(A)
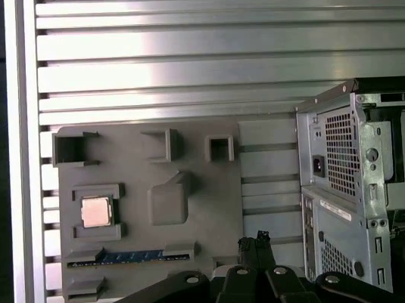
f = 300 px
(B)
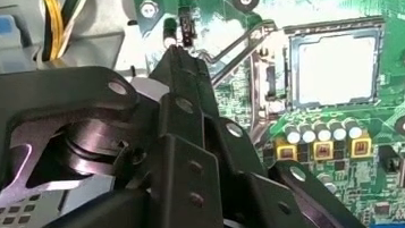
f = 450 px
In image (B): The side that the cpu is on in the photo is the right.
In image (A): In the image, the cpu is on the left.
